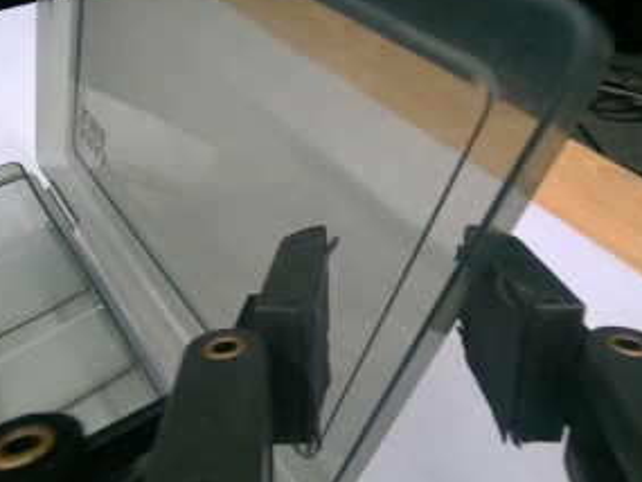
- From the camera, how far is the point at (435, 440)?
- 17.9 centimeters
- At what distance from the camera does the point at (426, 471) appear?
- 17.3 centimeters
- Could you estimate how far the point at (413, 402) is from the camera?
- 19.0 centimeters
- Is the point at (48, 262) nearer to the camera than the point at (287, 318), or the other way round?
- the point at (287, 318)
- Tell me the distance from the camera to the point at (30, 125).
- 31.0 centimeters
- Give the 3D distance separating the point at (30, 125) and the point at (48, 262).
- 15.1 centimeters
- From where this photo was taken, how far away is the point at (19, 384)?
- 16.6 centimeters
